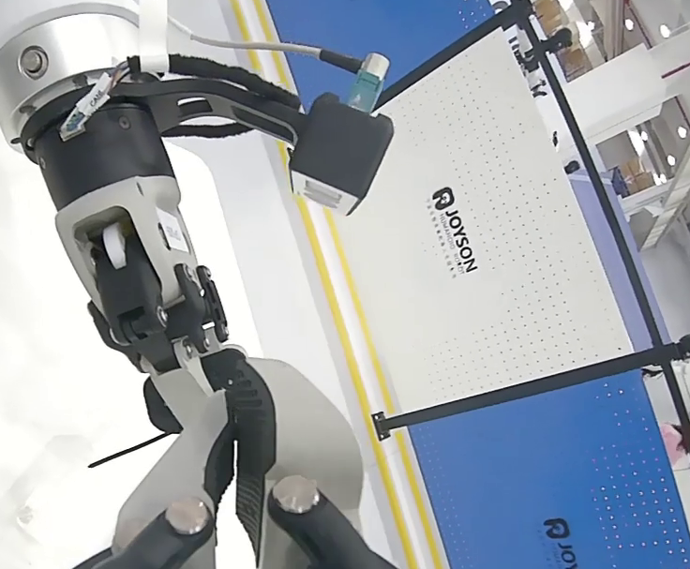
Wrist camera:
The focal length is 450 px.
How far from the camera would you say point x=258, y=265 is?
67.7 inches
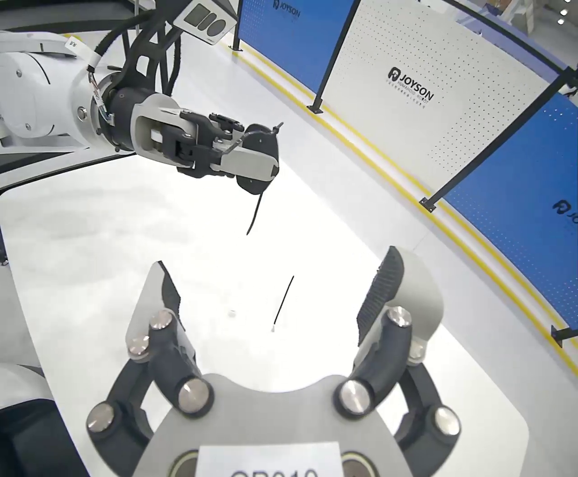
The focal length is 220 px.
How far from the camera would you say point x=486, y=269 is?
63.8 inches
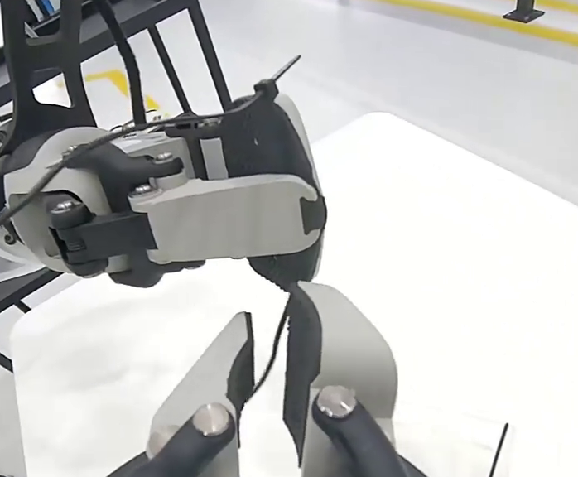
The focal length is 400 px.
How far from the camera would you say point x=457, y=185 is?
17.7 inches
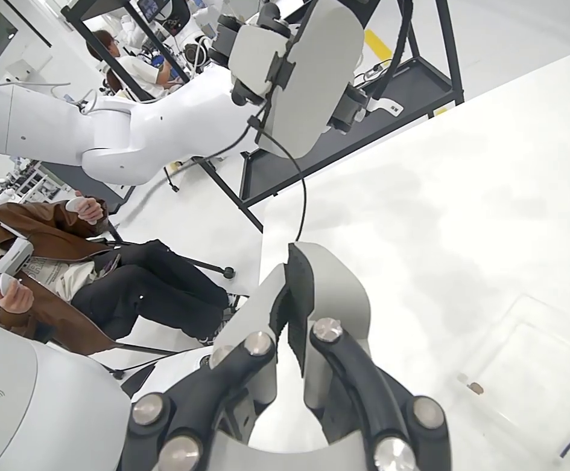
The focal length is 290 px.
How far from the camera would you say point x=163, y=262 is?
40.6 inches
